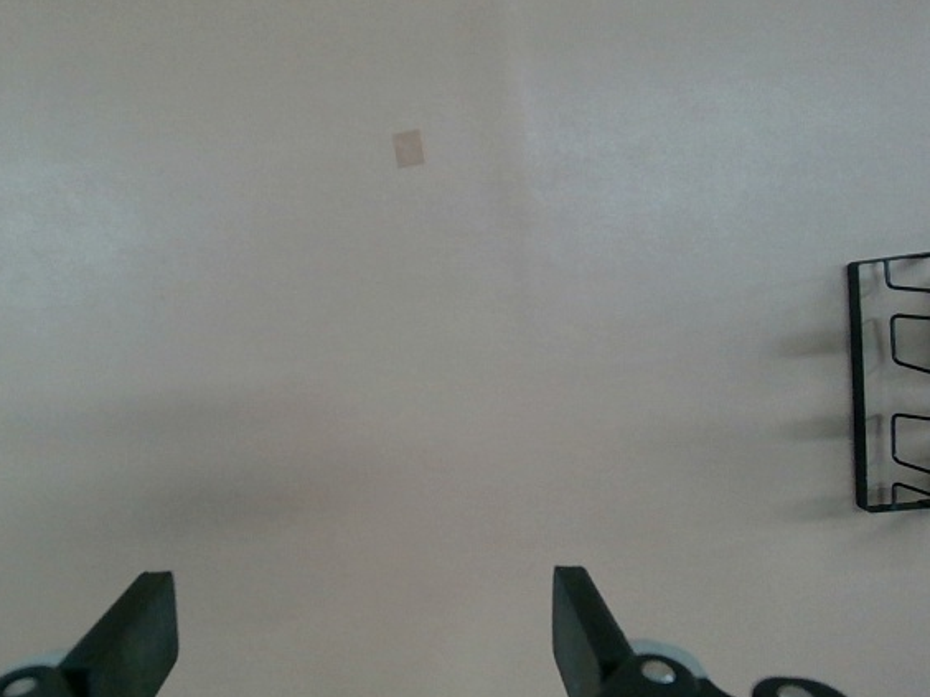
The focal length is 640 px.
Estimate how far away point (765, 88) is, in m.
0.536
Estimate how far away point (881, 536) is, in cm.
57.7
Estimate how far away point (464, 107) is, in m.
0.542
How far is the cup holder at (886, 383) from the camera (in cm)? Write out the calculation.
True size ≈ 22.7 cm
Opposite edges: (887, 257), (887, 511)
Size in the image = 511 − 257 = 254 px
Distance from the camera = focal length × true size / size in the image = 640 × 22.7 / 254 = 57.2 cm
